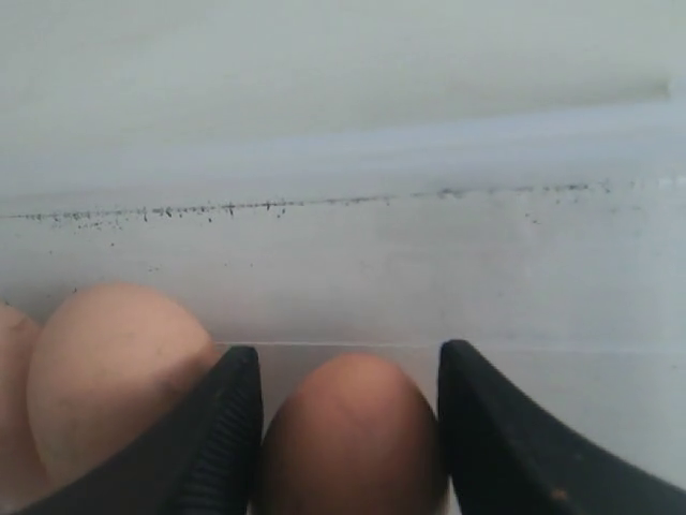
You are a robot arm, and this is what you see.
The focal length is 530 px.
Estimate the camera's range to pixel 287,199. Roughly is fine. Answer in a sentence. From where the picture was taken, pixel 287,199 is about 6 in away.
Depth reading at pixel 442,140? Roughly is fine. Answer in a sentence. The depth of pixel 442,140 is 5 in.
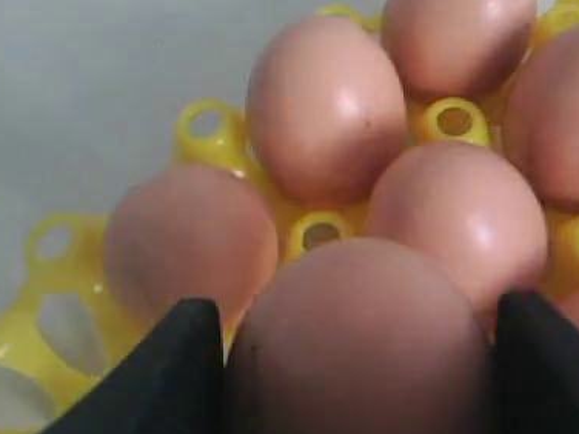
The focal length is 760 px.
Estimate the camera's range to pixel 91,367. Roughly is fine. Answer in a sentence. From where the picture was taken, pixel 91,367 is about 9 in away.
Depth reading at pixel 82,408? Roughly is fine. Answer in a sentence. The depth of pixel 82,408 is 4 in.
